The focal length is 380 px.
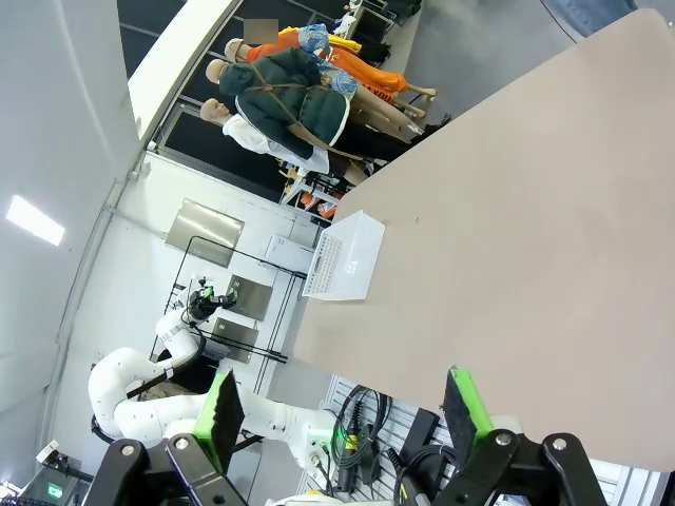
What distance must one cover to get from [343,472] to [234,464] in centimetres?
333.5

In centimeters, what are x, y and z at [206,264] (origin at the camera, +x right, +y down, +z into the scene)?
(-148.1, -2.6, 413.2)

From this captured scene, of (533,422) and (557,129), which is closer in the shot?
(533,422)

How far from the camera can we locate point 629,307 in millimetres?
305

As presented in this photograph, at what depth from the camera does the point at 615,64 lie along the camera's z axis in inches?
15.06

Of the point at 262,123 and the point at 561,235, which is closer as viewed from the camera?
the point at 561,235

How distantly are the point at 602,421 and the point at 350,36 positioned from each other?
5285 mm

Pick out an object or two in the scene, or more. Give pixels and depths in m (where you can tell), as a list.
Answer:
- basket (347, 258)
- table (506, 233): 0.523 m

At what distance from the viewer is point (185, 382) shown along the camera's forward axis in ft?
12.438

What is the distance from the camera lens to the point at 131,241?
3833mm

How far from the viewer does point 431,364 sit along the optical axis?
22.75 inches

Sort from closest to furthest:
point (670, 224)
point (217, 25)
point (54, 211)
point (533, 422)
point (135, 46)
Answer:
point (670, 224)
point (533, 422)
point (54, 211)
point (135, 46)
point (217, 25)

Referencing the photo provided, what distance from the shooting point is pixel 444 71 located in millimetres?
3001

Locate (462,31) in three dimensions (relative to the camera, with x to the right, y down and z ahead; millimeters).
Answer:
(1124, -2139, 2912)

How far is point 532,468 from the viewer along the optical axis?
83 mm

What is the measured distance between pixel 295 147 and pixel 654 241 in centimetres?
222.9

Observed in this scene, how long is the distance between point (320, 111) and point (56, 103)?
5.386 ft

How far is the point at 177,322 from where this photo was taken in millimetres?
1199
